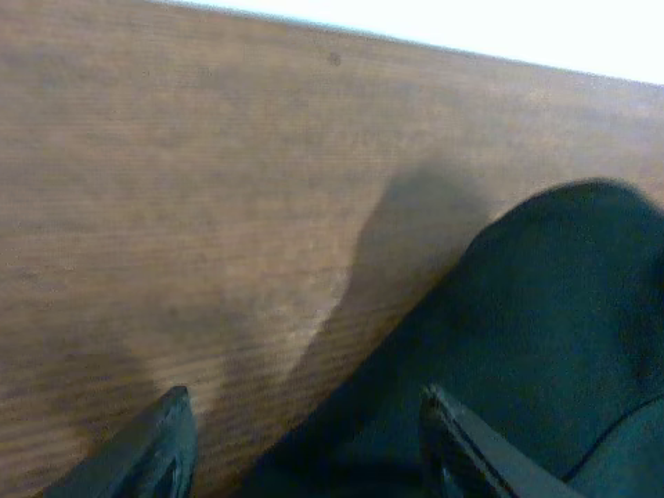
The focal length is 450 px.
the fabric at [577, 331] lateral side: right
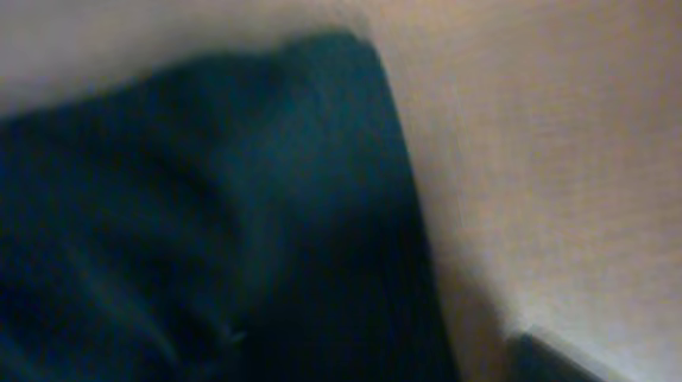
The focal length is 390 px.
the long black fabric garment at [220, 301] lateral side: left
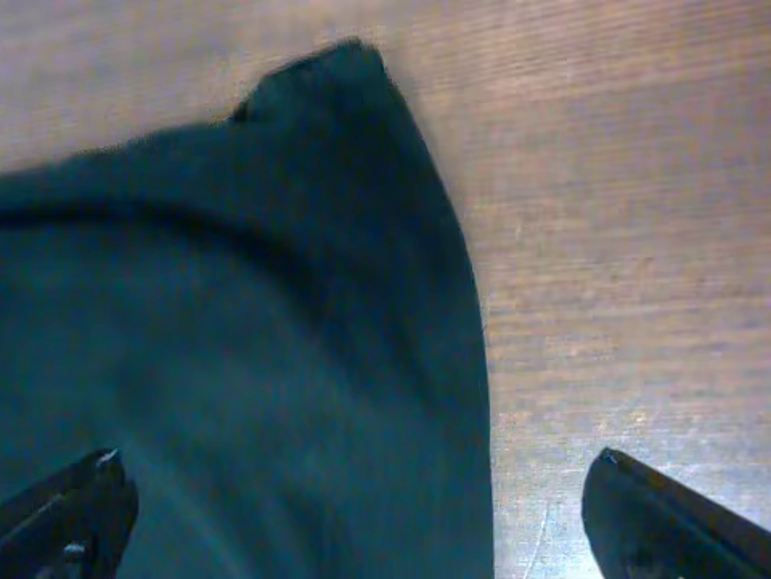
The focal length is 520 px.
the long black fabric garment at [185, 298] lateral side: left
